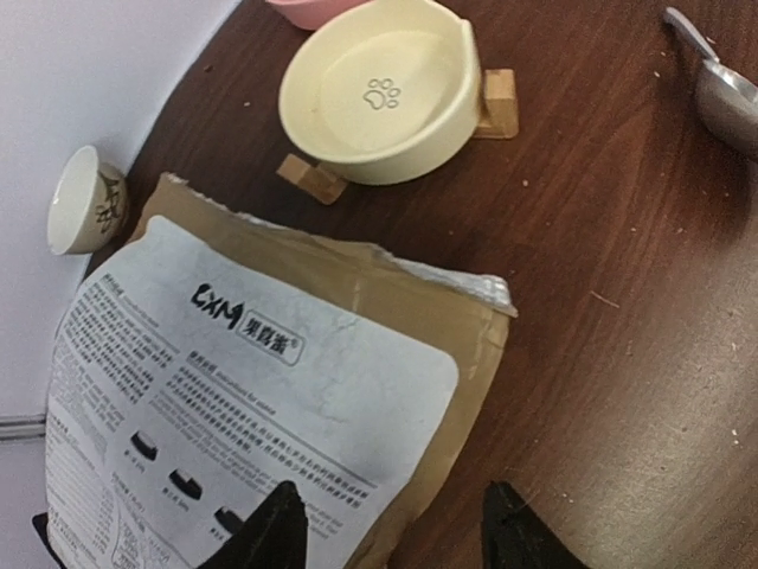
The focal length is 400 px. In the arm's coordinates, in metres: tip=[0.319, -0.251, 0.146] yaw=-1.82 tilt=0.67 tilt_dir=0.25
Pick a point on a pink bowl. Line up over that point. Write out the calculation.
Pink bowl: pixel (309, 14)
Where the gripper would land: (448, 452)
Offset right in the picture ≈ -0.104 m
Offset up in the picture ≈ 0.294 m
Picture right, in the arm's axes = (cos(yaw), sin(yaw)) = (cos(-1.82), sin(-1.82)) = (-0.247, -0.969)
Picture up, in the arm's axes = (-sin(yaw), cos(yaw)) = (0.969, -0.247)
Move = offset right × picture right + offset up × picture up = -0.104 × (-0.247, -0.969) + 0.294 × (0.969, -0.247) = (0.311, 0.028) m
New position = tip + move = (0.319, -0.251) + (0.311, 0.028) = (0.630, -0.223) m
Distance to move = √(0.311² + 0.028²) = 0.312 m
Lined up already (within 0.02 m)? 0.312 ≥ 0.02, so no
